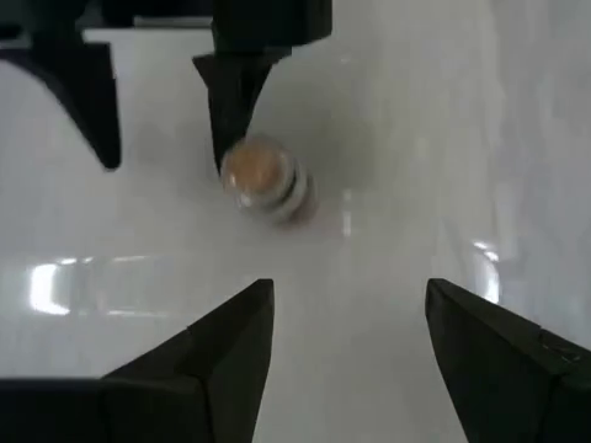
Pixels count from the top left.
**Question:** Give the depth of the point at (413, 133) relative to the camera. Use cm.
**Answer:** 22.7 cm

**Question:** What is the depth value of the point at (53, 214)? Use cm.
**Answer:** 30.1 cm

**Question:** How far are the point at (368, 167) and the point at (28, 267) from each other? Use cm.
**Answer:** 25.4 cm

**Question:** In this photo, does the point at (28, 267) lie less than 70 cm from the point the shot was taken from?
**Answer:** Yes

